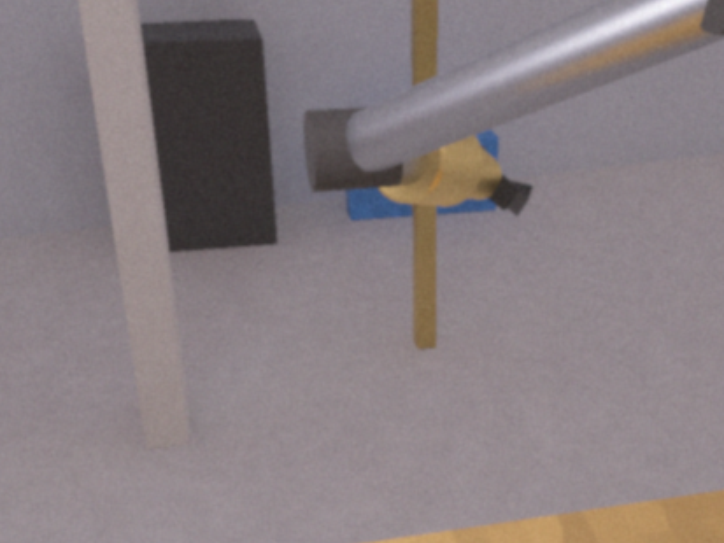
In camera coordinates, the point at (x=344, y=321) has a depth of 2.90 m.
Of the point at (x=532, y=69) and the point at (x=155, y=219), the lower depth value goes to the point at (x=532, y=69).
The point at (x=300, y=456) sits 2.25 m from the camera.
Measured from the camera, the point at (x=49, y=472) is 2.23 m away.
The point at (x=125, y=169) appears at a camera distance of 2.04 m.
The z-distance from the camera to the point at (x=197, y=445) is 2.31 m.
